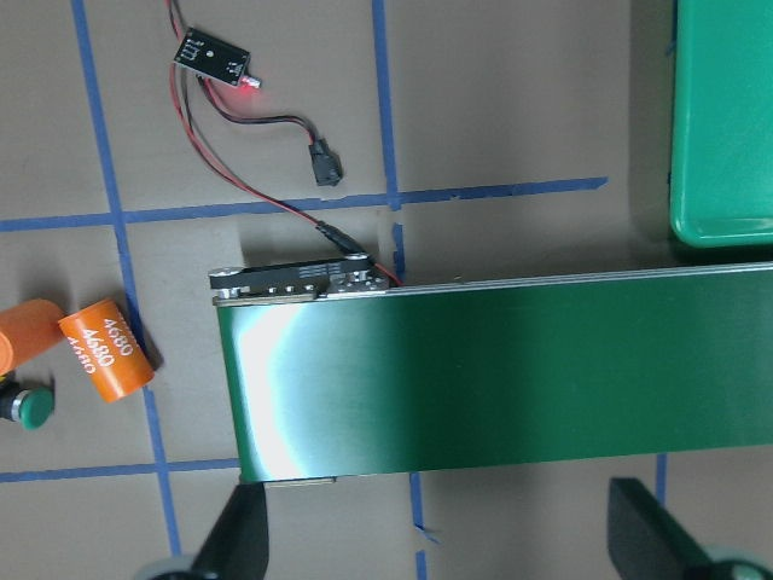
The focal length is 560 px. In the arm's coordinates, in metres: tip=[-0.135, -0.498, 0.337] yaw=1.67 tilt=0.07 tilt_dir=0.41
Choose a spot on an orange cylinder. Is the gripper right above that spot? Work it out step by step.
Orange cylinder: pixel (98, 332)
Spot straight below the gripper: (400, 303)
Error right in the image ≈ -0.250 m
Error up in the image ≈ -0.024 m
Image right, in the arm's axes = (cos(yaw), sin(yaw)) = (cos(1.67), sin(1.67)) = (-0.099, 0.995)
Image up, in the arm's axes = (-sin(yaw), cos(yaw)) = (-0.995, -0.099)
Move = error right · image right + error up · image up = -0.250 · (-0.099, 0.995) + (-0.024) · (-0.995, -0.099) = (0.049, -0.246) m
New position = tip + move = (-0.135, -0.498) + (0.049, -0.246) = (-0.086, -0.744) m
Length of the move = √(0.049² + (-0.246)²) = 0.251 m
Lined up (within 0.02 m)? 0.251 ≥ 0.02, so no
